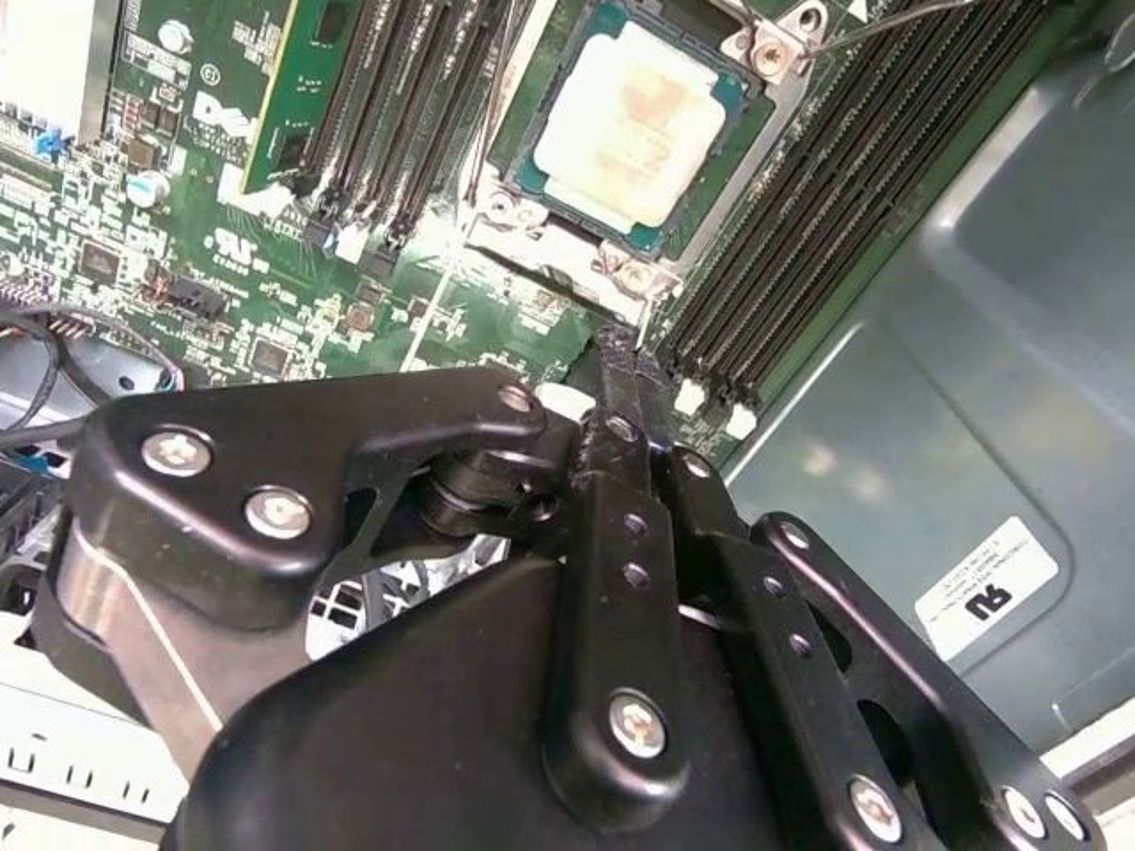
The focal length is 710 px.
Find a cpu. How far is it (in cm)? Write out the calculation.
Pixel: (630, 121)
Endpoints: (585, 212), (674, 47)
Apparent size = sqrt((674 - 585)^2 + (212 - 47)^2) = 187 px
Real size: about 4.9 cm
Distance from the camera = focal length * real size / apparent size = 710 * 4.9 / 187 = 18.6 cm
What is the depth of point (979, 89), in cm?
19.0
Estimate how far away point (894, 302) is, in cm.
21.0
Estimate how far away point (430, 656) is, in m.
0.066
